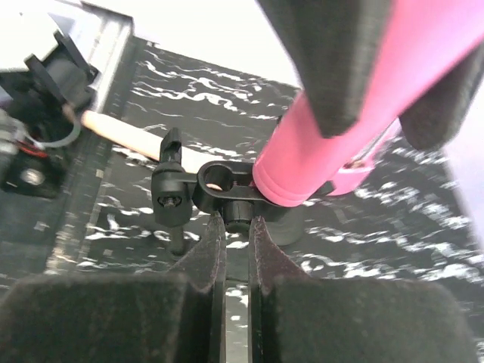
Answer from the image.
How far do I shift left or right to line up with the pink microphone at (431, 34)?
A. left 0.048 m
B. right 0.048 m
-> B.
